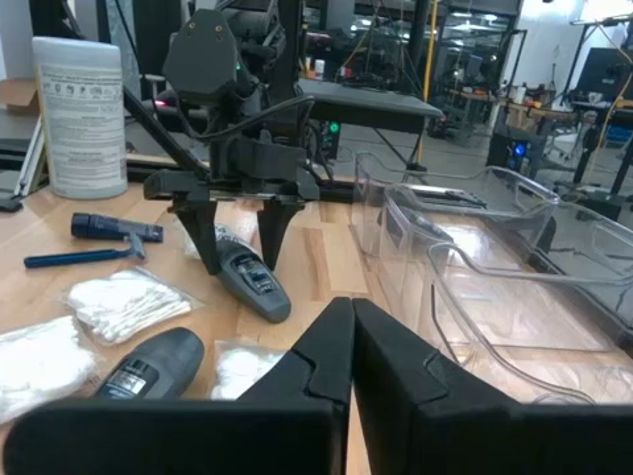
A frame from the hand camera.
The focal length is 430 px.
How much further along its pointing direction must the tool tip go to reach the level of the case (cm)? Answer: The gripper's remaining advance to be level with the case is 26.7 centimeters.
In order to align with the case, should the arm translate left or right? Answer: To reach the case, the hand has to go left.
